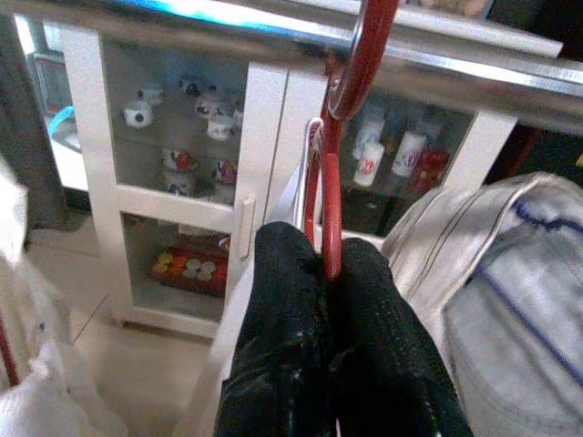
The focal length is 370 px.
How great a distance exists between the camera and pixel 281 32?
0.121 m

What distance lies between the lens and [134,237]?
0.844 metres

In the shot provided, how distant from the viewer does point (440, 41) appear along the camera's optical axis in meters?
0.124

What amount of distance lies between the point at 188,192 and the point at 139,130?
0.167 meters

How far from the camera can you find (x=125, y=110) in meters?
0.685

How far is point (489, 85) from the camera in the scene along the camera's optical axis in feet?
0.417

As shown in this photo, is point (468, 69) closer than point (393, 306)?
No

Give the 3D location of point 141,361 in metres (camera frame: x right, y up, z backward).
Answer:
(-0.366, -0.359, -0.892)

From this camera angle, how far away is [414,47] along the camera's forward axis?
0.122 m

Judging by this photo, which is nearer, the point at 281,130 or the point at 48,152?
the point at 281,130

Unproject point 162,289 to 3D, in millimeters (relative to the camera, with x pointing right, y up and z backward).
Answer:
(-342, -200, -970)

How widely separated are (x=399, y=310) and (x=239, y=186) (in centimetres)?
63.8

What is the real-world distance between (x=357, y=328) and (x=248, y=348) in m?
0.019

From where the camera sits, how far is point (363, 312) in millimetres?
66

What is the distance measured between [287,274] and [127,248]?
0.845 metres

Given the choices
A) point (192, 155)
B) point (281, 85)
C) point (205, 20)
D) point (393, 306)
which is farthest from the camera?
point (192, 155)

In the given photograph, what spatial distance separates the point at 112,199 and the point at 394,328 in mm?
781

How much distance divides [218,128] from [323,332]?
2.311 ft

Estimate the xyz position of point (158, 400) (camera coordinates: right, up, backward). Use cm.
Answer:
(-30.3, -42.3, -83.4)

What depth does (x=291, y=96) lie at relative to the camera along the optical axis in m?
0.579

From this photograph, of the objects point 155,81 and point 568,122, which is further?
point 155,81

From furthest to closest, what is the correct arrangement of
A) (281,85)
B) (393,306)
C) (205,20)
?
1. (281,85)
2. (205,20)
3. (393,306)

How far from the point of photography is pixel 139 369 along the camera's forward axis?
34.59 inches
